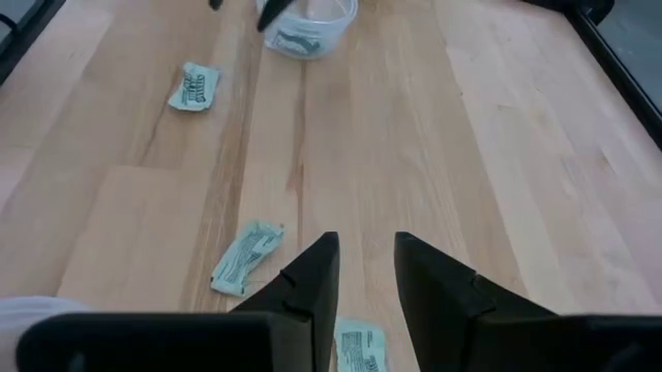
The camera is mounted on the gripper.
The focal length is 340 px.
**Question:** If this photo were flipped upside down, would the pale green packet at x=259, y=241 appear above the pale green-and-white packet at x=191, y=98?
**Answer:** yes

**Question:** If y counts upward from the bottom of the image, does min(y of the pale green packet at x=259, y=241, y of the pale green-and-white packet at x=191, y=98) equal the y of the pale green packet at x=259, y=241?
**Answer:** yes

